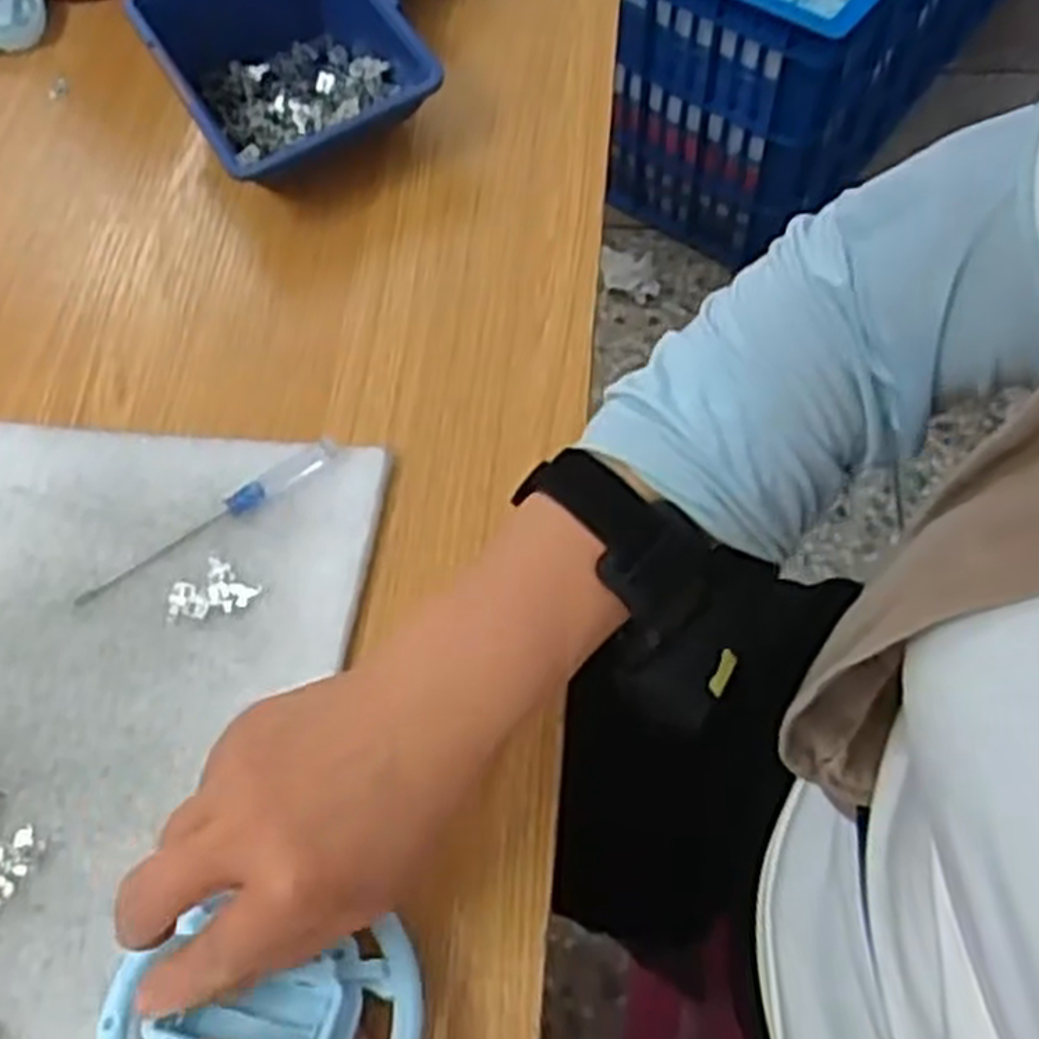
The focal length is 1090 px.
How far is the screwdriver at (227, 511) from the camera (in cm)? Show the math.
Edges: (75, 603), (334, 447)
Physical size across the line of sight ≈ 13.1 cm
Size in pixels = sqrt((334 - 75)^2 + (603 - 447)^2) = 302 px
Depth = focal length * physical size / size in pixels = 1090 * 13.1 / 302 = 47.3 cm
